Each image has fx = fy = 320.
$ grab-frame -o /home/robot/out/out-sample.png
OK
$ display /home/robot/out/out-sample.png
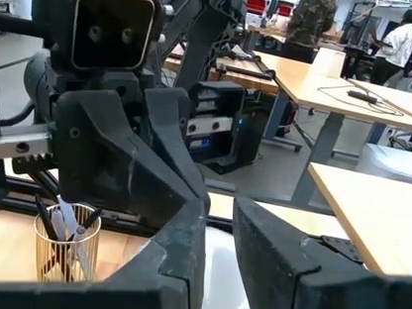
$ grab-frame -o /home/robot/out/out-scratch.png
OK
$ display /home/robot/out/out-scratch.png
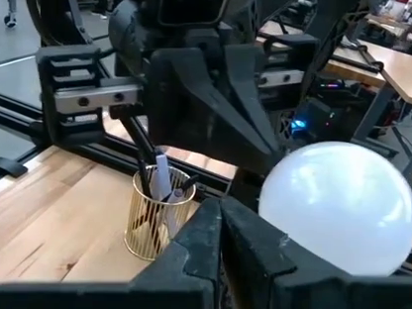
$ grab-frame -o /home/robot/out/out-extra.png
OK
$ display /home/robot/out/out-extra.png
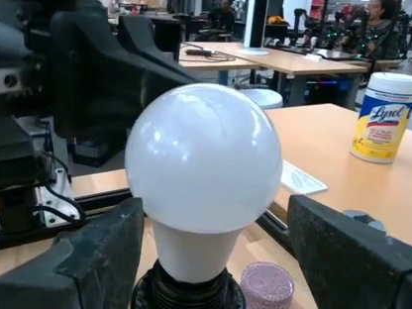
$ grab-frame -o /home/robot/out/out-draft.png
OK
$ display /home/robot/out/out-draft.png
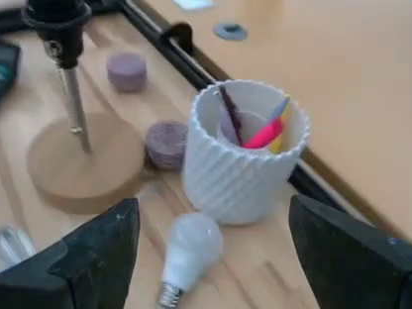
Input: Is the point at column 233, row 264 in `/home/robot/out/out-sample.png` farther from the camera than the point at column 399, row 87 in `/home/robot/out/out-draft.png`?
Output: no
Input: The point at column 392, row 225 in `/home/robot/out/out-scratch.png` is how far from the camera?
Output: roughly 4.2 in
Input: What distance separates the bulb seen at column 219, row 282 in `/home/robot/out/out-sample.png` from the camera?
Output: roughly 18.6 in
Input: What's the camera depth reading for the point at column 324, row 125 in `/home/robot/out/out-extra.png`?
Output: roughly 43.1 in
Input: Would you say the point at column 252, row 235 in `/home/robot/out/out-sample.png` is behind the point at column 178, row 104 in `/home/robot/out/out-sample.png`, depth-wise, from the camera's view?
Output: no
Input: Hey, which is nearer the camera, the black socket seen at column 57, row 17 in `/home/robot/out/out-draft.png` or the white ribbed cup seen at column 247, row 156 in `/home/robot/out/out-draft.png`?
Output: the black socket
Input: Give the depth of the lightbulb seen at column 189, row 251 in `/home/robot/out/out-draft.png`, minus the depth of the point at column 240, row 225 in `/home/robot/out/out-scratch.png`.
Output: 8.9 in
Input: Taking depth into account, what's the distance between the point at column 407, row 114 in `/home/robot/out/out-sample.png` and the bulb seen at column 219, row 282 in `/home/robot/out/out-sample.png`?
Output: roughly 79.3 in
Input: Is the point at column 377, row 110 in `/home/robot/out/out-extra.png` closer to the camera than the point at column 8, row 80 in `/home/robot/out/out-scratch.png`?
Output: yes
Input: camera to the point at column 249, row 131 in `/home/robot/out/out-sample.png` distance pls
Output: roughly 96.5 in
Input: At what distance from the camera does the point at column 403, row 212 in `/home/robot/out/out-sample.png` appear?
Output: roughly 34.1 in
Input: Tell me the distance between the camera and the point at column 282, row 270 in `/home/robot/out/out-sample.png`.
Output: roughly 2.5 in
